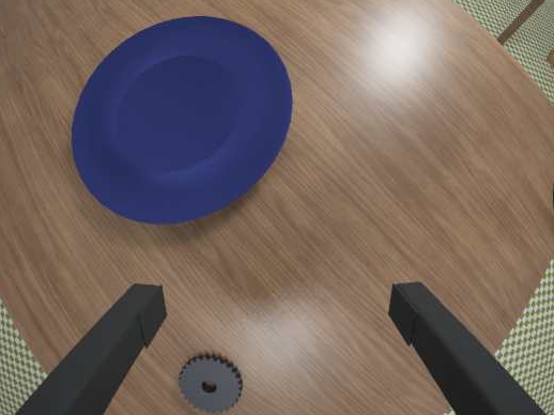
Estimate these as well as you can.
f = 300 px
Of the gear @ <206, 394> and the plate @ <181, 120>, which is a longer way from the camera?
I think the plate.
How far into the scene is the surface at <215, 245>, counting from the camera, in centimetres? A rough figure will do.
23 cm or so.
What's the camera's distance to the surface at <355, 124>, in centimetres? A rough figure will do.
25 cm from the camera.
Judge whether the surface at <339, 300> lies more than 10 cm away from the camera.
Yes.
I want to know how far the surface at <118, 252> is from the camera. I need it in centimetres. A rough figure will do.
The depth is 23 cm.
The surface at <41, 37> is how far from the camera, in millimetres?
I'd estimate 263 mm.
